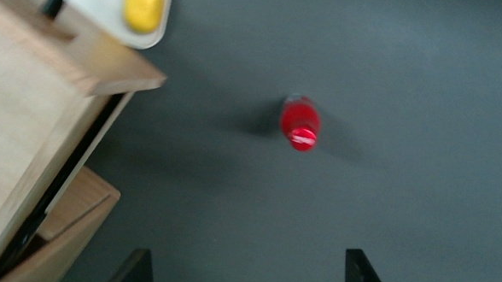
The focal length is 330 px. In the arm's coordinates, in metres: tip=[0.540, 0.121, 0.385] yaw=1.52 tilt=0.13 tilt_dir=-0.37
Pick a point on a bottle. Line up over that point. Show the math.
Bottle: at (300, 122)
Where the gripper would land: (270, 113)
Error right in the image ~ 0.038 m
Error up in the image ~ 0.016 m (measured parallel to the ground, though from here the point appears below the landing spot)
Image right, in the arm's axes = (cos(yaw), sin(yaw)) = (cos(1.52), sin(1.52)) = (0.051, 0.999)
Image up, in the arm's axes = (-sin(yaw), cos(yaw)) = (-0.999, 0.051)
Move = error right * image right + error up * image up = 0.038 * (0.051, 0.999) + 0.016 * (-0.999, 0.051) = (-0.014, 0.039) m
Goal = tip + move = (0.540, 0.121) + (-0.014, 0.039) = (0.526, 0.160) m
Distance to move = sqrt((-0.014)**2 + 0.039**2) = 0.041 m
Lined up before moving (within 0.02 m)? 0.041 >= 0.02, so no
